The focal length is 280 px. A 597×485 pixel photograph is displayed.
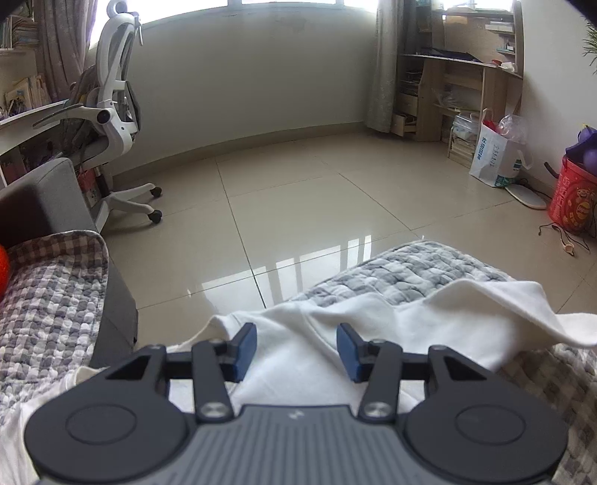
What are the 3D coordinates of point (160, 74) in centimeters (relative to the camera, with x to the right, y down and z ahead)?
(-87.5, -121.9, 134.0)

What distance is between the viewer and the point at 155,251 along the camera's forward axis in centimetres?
100.5

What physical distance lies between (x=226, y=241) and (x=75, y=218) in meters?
0.602

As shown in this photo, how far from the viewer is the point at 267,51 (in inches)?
58.35

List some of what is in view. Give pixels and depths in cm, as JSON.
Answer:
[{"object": "grey-and-white checked quilted cover", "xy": [410, 272], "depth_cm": 25.6}]

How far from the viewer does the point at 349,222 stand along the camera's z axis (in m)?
1.056

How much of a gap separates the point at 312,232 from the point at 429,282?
79.6 centimetres

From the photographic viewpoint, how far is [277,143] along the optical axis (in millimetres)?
1884

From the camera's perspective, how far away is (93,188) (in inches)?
46.29

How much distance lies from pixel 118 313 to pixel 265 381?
1.876 feet

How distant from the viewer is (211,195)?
1331 mm

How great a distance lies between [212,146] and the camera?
1.771 m

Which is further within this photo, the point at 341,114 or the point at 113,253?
the point at 341,114

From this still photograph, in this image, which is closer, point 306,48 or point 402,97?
point 306,48

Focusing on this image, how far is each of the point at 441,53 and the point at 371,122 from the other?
32.87 inches

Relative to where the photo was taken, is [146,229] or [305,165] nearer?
[146,229]

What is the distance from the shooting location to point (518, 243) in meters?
0.888

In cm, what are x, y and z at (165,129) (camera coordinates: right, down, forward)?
(-87.6, -90.5, 158.2)
